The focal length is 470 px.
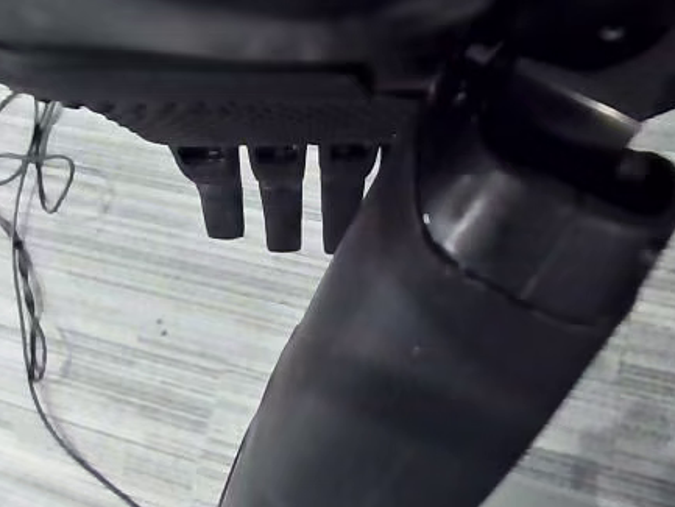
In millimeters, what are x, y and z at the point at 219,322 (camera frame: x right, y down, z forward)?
(-169, 96, 673)

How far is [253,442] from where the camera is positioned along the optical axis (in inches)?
3.95

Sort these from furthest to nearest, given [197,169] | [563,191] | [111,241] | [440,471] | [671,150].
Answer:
1. [111,241]
2. [671,150]
3. [197,169]
4. [440,471]
5. [563,191]

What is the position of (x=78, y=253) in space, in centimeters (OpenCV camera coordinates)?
(-39.4, -0.1, 72.3)

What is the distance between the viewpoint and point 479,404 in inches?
2.65

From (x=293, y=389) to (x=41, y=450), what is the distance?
2.510 feet

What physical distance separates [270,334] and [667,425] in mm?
507

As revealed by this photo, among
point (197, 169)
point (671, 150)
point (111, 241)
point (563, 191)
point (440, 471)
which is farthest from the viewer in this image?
point (111, 241)

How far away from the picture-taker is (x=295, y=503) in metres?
0.090

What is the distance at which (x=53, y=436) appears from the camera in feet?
2.229

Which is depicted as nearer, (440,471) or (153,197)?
(440,471)

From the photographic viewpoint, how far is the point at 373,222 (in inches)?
2.67

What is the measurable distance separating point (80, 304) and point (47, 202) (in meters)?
0.178

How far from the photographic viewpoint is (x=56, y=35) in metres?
0.052

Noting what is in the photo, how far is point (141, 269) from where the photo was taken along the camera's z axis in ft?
2.309

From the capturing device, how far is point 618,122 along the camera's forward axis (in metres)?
0.055

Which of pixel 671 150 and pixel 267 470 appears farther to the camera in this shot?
pixel 671 150

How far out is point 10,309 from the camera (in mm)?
724

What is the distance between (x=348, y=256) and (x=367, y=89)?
2.5 cm

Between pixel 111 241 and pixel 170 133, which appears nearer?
pixel 170 133

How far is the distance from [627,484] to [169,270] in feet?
2.154

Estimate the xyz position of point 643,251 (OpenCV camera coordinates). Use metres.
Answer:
(0.033, 0.000, 0.051)

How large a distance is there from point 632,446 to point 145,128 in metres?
0.673
